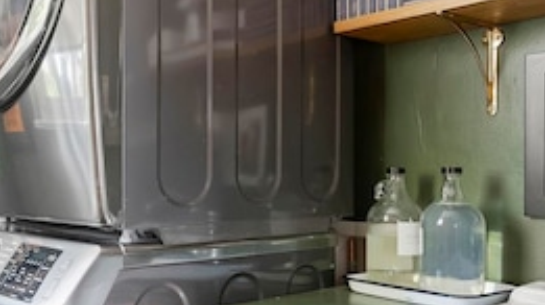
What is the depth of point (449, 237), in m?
1.508
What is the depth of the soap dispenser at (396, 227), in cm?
167.3
